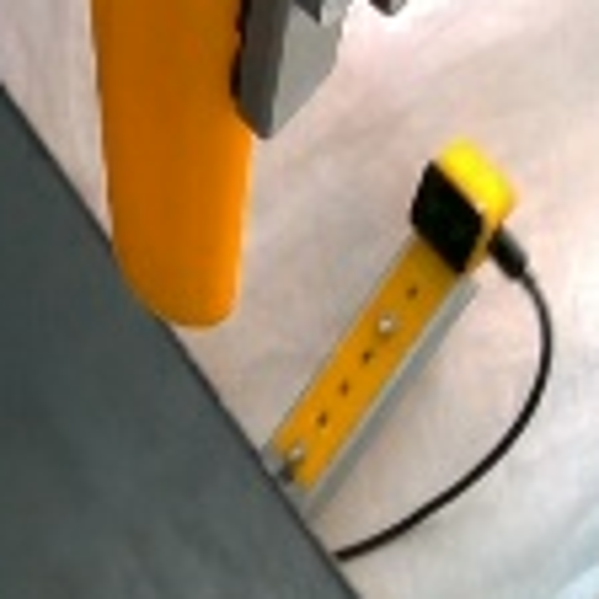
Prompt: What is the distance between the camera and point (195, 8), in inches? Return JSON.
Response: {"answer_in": 4.8}

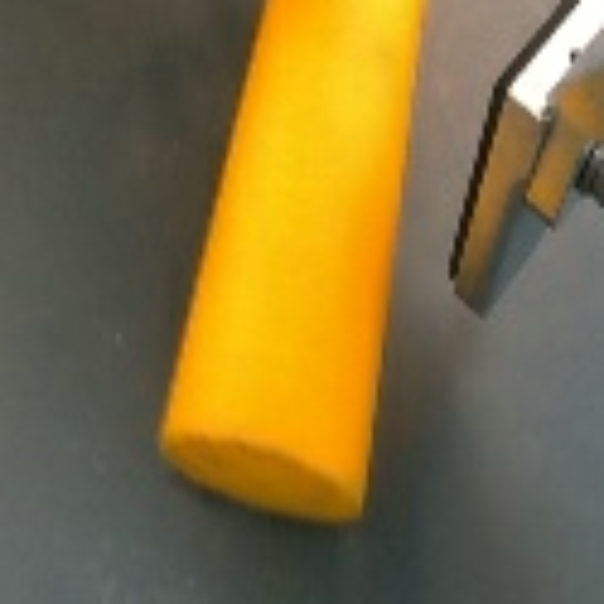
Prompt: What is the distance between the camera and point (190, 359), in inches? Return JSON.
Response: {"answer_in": 5.0}

